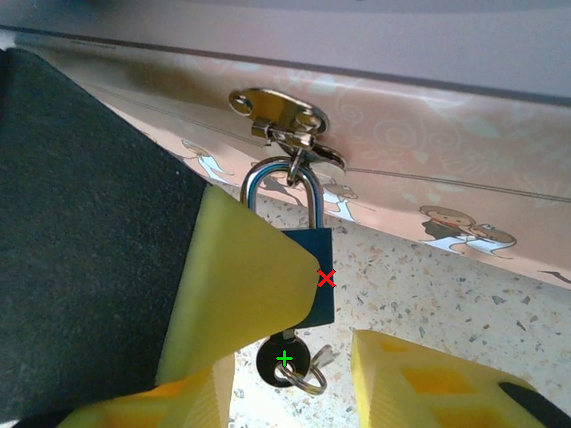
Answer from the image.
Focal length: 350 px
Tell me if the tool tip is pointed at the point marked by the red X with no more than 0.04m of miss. Yes.
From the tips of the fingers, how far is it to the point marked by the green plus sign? 0.006m.
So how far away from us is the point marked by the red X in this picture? 0.087m.
